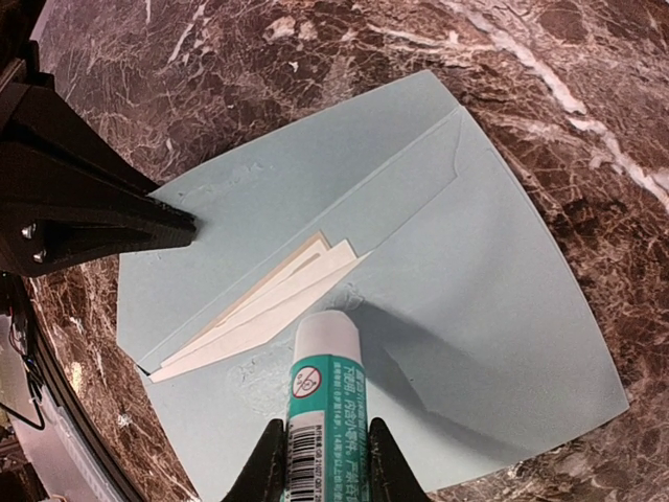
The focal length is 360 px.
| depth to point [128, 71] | 19.4 cm |
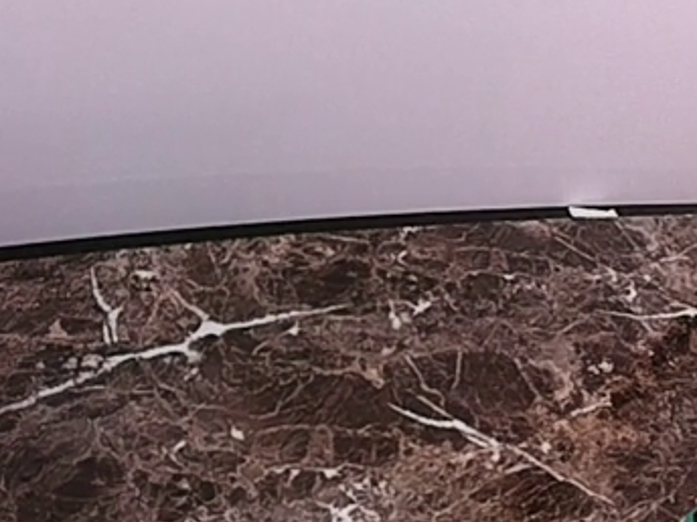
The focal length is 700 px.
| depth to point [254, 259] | 52.1 cm |
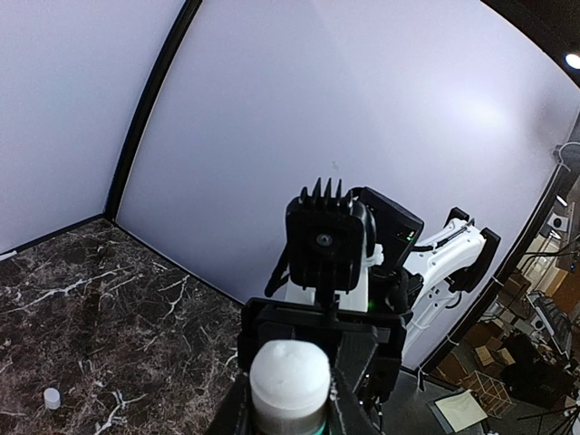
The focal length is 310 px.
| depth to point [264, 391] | 6.6 cm |
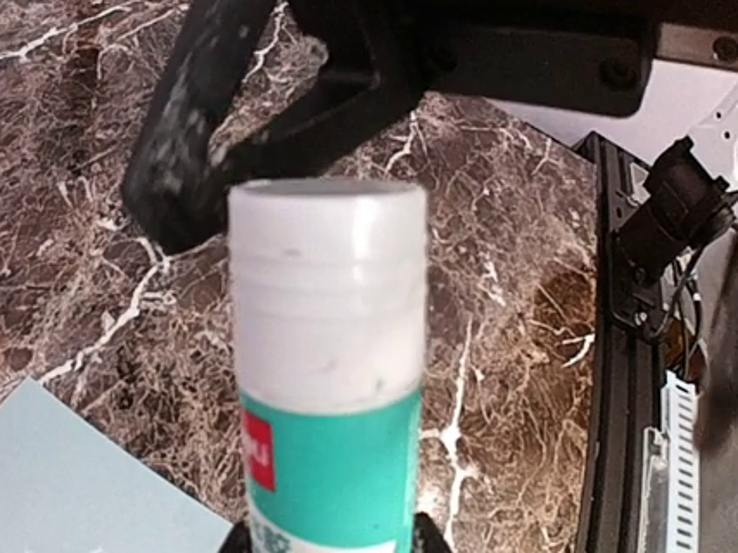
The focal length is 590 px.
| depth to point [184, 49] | 8.0 cm |
